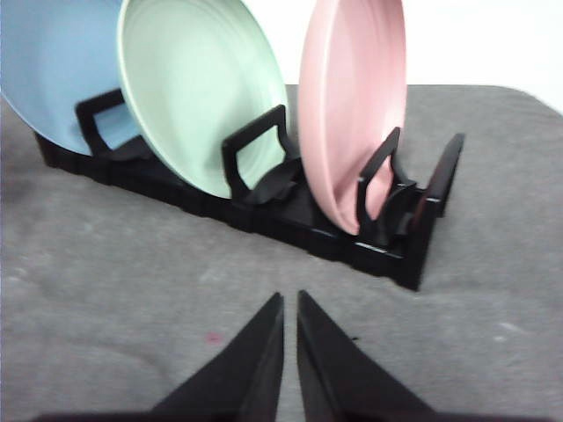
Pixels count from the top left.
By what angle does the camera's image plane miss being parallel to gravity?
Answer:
34°.
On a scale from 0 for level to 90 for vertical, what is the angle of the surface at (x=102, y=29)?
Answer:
72°.
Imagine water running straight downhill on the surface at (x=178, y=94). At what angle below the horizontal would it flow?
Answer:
67°.
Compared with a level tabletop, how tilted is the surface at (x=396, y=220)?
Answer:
40°.
